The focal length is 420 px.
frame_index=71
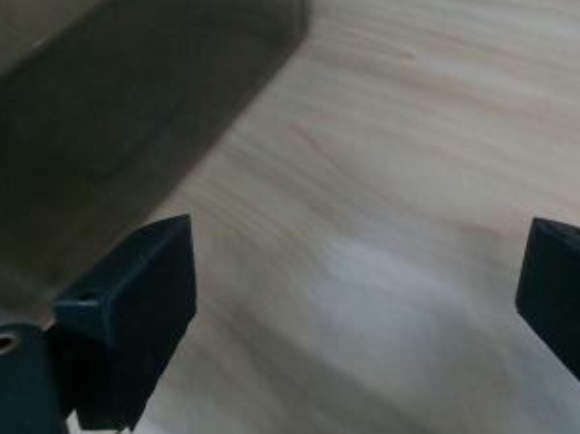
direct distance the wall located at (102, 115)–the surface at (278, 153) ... 8.3 cm.
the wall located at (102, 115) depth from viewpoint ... 18.3 cm.
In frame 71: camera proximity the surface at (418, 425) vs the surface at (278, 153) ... The surface at (418, 425).
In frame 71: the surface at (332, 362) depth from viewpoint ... 11.2 cm.
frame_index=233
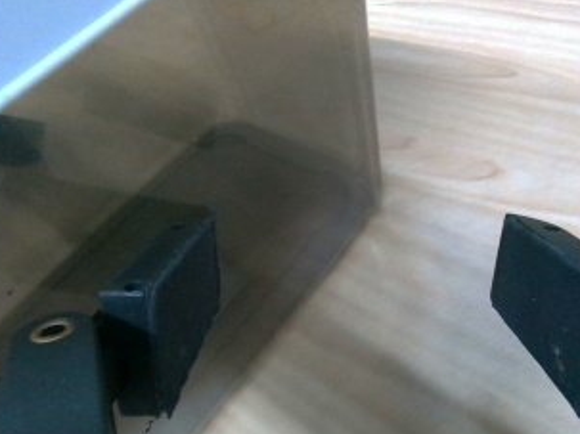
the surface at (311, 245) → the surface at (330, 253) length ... 0.9 cm.
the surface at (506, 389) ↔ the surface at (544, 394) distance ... 1.1 cm.
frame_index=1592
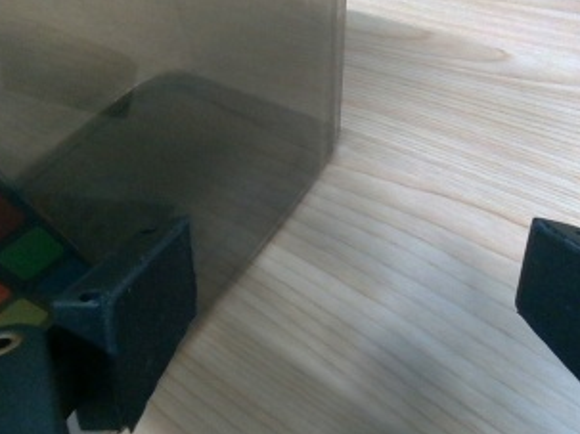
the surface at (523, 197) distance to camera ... 15.1 cm.
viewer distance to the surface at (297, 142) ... 14.4 cm.
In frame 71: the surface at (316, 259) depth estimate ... 13.0 cm.
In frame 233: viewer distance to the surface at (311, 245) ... 17.2 cm.
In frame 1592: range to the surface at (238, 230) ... 13.1 cm.
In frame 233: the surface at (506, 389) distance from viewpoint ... 12.5 cm.
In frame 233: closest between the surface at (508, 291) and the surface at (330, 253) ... The surface at (508, 291).
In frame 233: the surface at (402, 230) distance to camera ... 16.9 cm.
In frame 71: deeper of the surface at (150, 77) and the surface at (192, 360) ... The surface at (150, 77).
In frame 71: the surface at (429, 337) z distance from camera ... 11.1 cm.
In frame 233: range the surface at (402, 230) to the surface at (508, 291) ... 7.7 cm.
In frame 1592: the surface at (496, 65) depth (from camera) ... 19.7 cm.
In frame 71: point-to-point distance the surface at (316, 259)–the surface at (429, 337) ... 4.0 cm.
